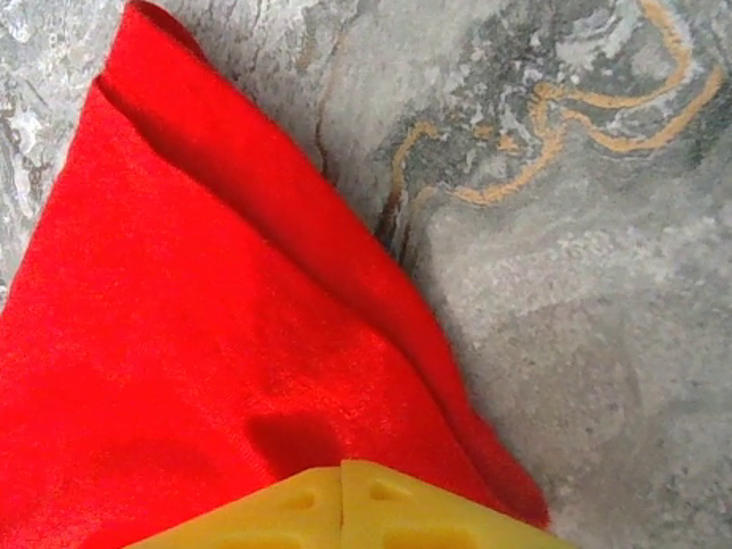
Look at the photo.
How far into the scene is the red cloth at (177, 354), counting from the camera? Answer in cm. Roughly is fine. about 13 centimeters
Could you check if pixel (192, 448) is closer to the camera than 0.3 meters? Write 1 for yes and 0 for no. 1
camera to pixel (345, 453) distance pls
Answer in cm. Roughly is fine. about 11 centimeters
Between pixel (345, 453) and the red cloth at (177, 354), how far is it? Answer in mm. about 42 millimeters
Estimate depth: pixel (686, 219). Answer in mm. about 82 millimeters
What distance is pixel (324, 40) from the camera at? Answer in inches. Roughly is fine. about 4 inches
